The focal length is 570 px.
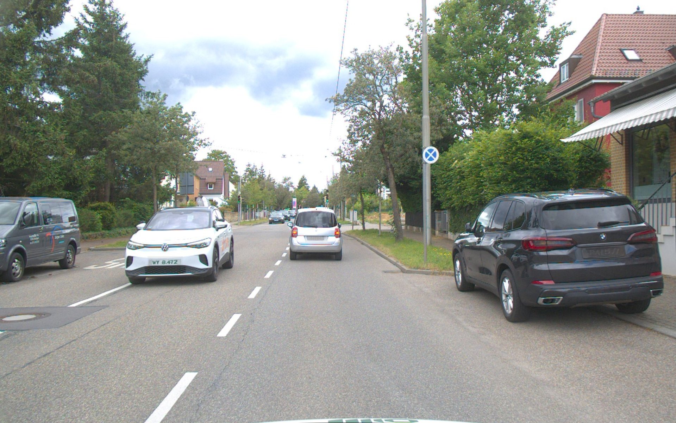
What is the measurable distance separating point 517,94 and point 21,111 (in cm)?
2249

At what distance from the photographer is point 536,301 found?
7.38 m

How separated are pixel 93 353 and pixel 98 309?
3217mm

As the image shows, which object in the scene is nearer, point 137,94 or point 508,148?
point 508,148

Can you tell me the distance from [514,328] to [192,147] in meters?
28.9

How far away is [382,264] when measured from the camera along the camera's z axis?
660 inches

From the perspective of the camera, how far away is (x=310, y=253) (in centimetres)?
1695

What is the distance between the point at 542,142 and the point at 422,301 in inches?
367

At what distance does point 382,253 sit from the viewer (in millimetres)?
20165

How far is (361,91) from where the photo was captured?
69.3 ft

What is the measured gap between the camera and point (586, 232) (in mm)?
6660

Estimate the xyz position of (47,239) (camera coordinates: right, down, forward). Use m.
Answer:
(-7.71, 0.79, 14.79)

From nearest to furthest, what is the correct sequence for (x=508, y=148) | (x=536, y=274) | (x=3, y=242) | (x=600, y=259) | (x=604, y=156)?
(x=600, y=259) → (x=536, y=274) → (x=3, y=242) → (x=508, y=148) → (x=604, y=156)

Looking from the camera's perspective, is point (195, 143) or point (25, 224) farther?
point (195, 143)

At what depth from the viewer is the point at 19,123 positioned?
22452 mm

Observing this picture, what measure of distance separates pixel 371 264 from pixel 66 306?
354 inches

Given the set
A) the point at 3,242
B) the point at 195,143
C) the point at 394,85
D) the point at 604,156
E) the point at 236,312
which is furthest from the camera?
the point at 195,143

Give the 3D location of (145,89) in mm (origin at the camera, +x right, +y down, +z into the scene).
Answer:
(-13250, -7577, 38002)

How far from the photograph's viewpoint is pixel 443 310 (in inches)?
356

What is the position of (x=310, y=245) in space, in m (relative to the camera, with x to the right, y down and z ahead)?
(-0.99, 1.07, 16.90)

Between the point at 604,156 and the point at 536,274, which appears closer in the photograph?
the point at 536,274

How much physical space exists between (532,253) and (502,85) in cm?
2109

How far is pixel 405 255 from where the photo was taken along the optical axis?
17142mm
